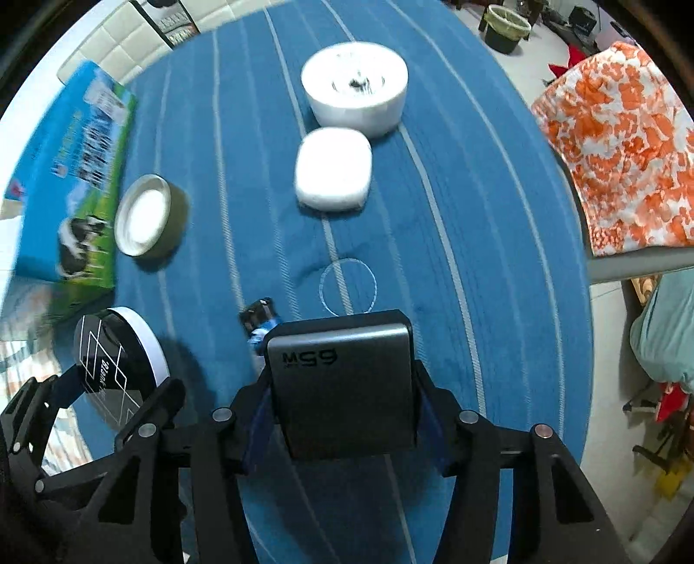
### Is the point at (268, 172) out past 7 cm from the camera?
yep

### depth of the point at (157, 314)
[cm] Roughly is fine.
18 cm

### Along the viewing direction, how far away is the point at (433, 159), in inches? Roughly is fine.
6 in

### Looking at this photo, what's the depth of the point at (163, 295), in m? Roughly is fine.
0.18 m

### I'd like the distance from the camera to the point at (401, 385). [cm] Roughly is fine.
10 cm

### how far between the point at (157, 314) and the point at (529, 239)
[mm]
291 mm

